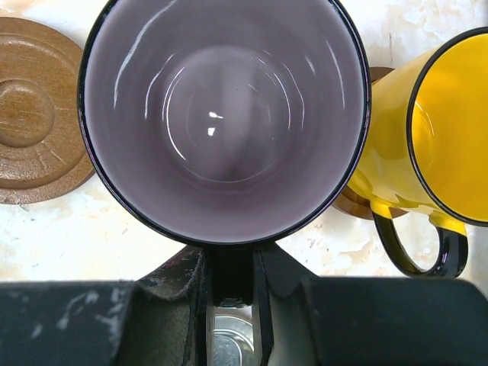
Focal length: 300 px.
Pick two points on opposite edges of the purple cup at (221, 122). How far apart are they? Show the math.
True size: about 8.8 cm
Edges: (81, 122), (366, 122)
Size in pixels = 366 - 81 = 285 px
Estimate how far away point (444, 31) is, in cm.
22.9
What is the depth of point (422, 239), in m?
0.23
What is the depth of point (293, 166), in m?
0.12
